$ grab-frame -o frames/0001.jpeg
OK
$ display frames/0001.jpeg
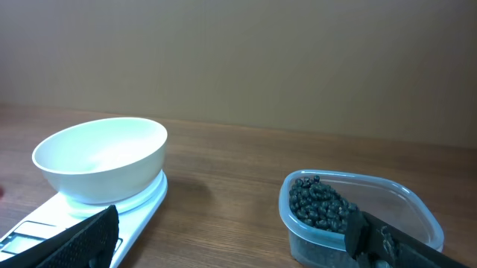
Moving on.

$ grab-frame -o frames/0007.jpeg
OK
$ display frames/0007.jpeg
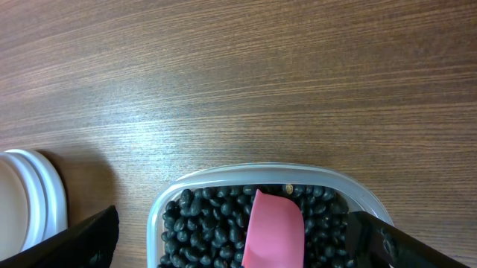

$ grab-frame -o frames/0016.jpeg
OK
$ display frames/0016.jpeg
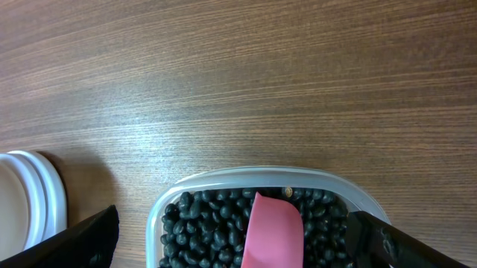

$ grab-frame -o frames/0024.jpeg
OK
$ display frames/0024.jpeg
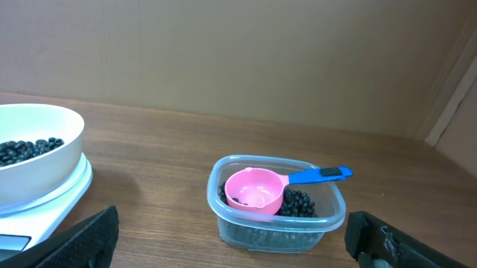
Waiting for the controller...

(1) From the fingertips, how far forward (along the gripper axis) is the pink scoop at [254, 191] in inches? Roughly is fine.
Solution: 7 inches.
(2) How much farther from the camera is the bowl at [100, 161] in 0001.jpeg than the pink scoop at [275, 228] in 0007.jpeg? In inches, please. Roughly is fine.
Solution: 10 inches.
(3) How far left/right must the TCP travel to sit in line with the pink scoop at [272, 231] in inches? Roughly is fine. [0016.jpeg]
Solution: 1 inch right.
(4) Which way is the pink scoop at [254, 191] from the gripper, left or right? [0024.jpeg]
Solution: Right.
